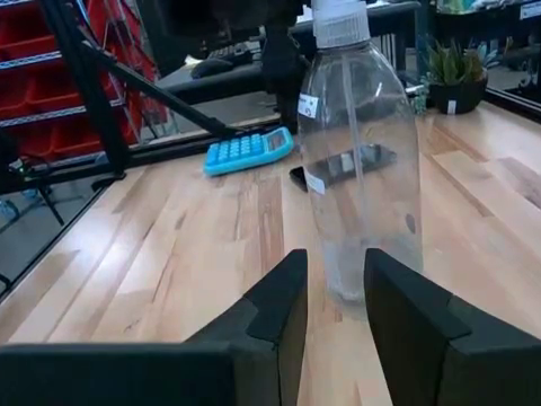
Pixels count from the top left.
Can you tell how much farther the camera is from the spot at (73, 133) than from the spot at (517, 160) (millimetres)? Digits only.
3201
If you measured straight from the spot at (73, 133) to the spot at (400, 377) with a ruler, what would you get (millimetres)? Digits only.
4110
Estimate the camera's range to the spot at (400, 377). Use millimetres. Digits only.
76
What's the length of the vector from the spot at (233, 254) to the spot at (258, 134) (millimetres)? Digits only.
351
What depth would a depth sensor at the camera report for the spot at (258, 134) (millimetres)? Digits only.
715
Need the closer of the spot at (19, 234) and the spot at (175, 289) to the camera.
spot at (175, 289)
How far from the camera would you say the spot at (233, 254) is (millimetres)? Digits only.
420
